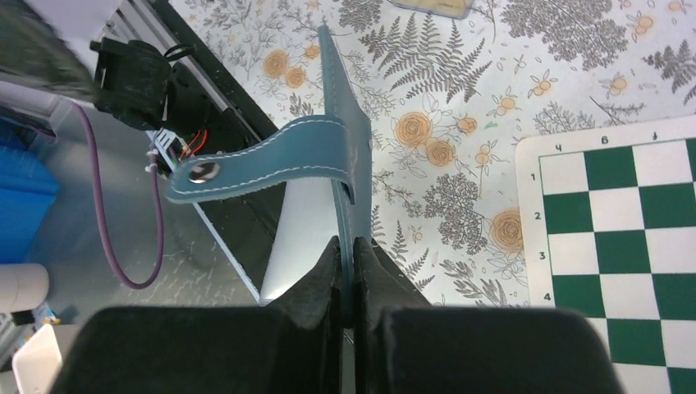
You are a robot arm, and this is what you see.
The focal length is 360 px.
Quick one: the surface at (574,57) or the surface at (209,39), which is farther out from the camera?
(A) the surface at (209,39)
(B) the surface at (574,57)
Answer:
(A)
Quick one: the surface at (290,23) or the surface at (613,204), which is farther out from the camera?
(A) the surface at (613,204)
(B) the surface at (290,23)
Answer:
(B)
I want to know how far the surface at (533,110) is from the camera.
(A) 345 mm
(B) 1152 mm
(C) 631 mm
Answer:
(A)
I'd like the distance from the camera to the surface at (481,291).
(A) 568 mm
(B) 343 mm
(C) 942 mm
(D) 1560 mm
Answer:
(B)
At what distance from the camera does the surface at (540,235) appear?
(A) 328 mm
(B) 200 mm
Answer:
(A)
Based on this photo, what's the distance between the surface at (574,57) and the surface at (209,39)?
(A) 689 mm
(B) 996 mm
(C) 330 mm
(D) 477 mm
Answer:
(D)
